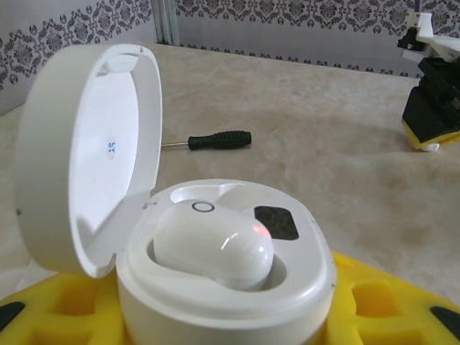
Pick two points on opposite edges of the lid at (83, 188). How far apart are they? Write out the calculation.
True size ≈ 3.4 cm
Edges: (74, 272), (100, 46)
Size in pixels = √((100 − 74)² + (272 − 46)²) = 227 px
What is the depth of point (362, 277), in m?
0.07
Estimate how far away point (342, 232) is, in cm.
31.5
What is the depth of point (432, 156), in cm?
39.6
